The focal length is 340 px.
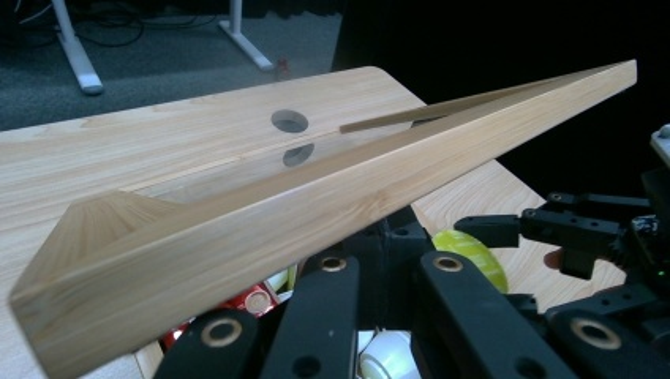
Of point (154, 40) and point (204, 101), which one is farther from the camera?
point (154, 40)

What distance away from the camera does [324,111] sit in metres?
0.496

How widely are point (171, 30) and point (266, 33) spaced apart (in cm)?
54.1

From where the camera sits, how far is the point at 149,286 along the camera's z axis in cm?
5.3

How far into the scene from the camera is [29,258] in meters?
0.264

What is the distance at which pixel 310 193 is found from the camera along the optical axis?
0.222 ft

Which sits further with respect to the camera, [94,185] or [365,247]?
[94,185]

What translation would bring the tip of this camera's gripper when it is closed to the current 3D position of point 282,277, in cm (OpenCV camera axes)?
(-4.8, 5.8, 13.6)

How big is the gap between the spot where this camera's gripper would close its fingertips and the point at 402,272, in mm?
35

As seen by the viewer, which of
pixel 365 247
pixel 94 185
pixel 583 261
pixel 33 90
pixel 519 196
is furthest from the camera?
pixel 33 90

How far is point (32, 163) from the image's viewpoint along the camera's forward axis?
320 millimetres

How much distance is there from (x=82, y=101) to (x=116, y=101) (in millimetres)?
113

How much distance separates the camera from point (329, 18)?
2.543m

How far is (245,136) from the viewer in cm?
41.9

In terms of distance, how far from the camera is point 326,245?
0.236ft

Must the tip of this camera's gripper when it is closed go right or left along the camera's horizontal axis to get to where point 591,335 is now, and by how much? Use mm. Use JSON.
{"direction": "right", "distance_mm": 30}

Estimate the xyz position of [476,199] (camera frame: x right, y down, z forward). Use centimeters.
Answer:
(18.6, 1.4, 44.5)

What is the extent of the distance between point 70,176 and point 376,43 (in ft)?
3.502

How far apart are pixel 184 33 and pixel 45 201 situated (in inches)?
74.60

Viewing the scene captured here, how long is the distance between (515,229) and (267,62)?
72.60 inches

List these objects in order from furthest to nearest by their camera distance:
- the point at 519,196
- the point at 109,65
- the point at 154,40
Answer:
the point at 154,40 → the point at 109,65 → the point at 519,196

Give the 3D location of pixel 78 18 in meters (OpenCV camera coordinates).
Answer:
(-1.297, -0.868, 1.723)

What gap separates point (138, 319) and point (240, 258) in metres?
0.018

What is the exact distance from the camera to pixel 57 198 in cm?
30.3

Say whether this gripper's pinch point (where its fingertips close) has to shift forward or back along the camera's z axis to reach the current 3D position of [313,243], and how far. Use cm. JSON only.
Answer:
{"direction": "back", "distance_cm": 4.3}

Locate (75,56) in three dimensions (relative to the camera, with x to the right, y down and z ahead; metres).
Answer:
(-1.088, -0.560, 1.427)
